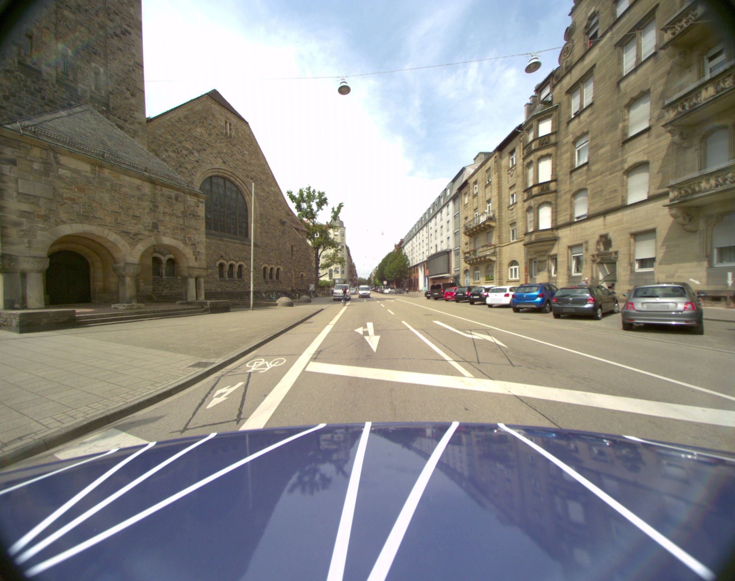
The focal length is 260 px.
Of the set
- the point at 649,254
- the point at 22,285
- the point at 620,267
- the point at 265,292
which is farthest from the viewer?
the point at 265,292

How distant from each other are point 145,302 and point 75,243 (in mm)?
4462

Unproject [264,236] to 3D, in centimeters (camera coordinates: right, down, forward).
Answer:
(-1140, -627, 2830)

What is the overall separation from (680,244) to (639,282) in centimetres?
248

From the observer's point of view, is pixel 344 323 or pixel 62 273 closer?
pixel 344 323

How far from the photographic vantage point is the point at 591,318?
10.5m

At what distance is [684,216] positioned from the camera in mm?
11252

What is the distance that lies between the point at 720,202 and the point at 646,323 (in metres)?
7.49

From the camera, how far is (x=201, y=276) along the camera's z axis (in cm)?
1466

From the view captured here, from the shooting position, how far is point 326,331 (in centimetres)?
988

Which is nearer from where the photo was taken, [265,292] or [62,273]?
[62,273]

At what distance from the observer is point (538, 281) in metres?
21.7

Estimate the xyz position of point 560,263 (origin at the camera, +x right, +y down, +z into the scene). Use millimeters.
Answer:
(14245, -2236, 19192)

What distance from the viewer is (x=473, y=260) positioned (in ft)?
103

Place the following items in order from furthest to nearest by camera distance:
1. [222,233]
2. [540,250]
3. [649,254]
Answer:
[222,233], [540,250], [649,254]

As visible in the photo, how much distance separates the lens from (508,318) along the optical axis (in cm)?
1365

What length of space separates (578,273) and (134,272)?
26.6m

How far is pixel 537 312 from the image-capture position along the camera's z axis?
15.1 meters

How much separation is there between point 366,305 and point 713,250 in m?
19.0

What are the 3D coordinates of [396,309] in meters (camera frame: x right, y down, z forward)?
(2.01, 1.17, 18.55)

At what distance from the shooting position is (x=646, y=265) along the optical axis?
46.5ft

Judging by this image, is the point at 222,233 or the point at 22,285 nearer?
the point at 22,285

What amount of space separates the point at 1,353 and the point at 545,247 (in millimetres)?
26922
